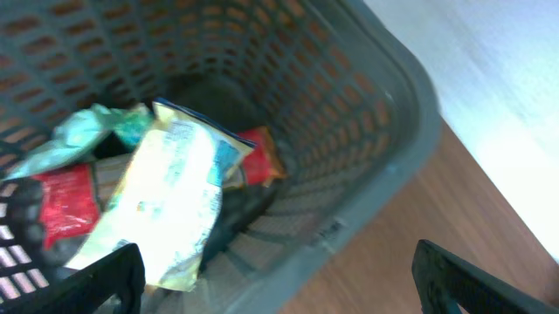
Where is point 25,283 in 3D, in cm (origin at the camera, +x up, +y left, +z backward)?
(-13.5, 27.3, -30.1)

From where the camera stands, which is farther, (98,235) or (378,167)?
(98,235)

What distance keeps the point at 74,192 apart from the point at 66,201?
0.013 metres

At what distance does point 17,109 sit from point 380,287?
1.774ft

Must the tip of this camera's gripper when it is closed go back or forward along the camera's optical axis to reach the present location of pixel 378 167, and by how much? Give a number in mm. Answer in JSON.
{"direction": "forward", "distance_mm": 127}

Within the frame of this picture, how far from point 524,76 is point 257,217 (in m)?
0.492

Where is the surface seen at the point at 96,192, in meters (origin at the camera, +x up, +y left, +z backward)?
(-0.041, 0.217, -0.331)

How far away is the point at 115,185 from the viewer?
34.0cm

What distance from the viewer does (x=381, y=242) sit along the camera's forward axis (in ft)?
1.639

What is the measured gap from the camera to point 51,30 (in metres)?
0.238

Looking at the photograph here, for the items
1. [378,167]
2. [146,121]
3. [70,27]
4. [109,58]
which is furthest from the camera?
[146,121]

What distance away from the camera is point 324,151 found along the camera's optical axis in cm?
37.6

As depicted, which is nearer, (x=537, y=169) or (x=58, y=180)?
(x=58, y=180)

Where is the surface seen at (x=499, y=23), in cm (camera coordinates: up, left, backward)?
(21.8, -35.4, -45.4)

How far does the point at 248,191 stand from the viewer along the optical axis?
42.8 centimetres

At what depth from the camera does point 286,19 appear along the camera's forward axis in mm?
302

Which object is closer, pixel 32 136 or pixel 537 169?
pixel 32 136

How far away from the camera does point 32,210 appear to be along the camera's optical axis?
14.09 inches

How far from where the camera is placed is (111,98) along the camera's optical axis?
13.99 inches

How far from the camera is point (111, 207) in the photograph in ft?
1.067

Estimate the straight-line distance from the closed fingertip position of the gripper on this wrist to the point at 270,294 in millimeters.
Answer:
99

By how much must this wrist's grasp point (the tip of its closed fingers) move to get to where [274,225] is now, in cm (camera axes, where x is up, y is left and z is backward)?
(-4.2, 0.6, -22.3)

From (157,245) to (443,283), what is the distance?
1.003 feet

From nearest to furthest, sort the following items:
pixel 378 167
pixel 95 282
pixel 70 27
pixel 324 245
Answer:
1. pixel 95 282
2. pixel 324 245
3. pixel 378 167
4. pixel 70 27

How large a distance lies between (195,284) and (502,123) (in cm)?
59.2

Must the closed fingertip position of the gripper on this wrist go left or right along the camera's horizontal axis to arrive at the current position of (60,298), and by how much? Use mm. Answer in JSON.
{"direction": "left", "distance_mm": 47}

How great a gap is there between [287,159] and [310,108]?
0.112m
